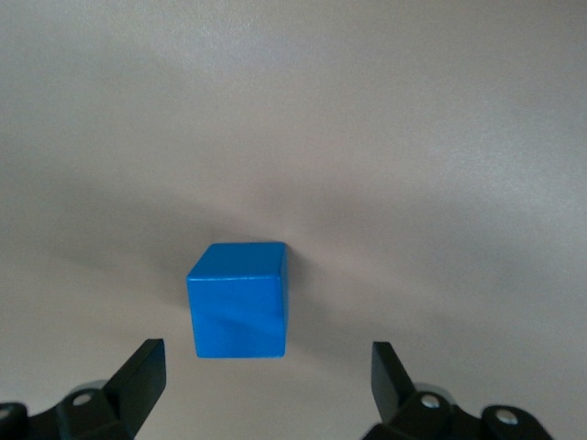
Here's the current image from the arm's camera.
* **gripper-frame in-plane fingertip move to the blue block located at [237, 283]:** left: 19 millimeters and up: 26 millimeters
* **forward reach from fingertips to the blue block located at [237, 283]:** 20 millimeters
